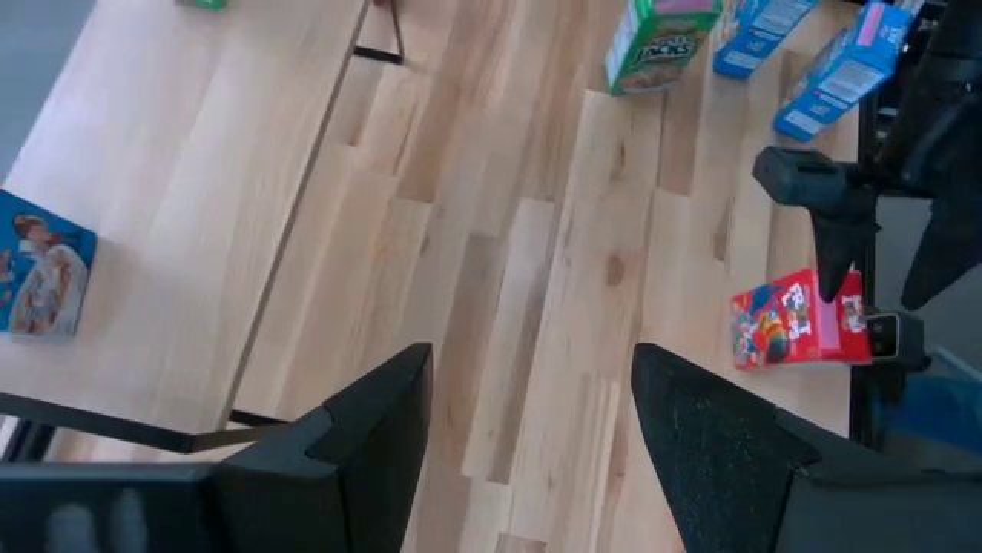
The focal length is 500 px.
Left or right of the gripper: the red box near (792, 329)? right
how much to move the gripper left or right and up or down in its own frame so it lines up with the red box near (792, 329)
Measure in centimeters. 23.5 right / 12.1 down
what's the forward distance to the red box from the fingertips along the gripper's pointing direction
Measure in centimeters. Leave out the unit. 27.3
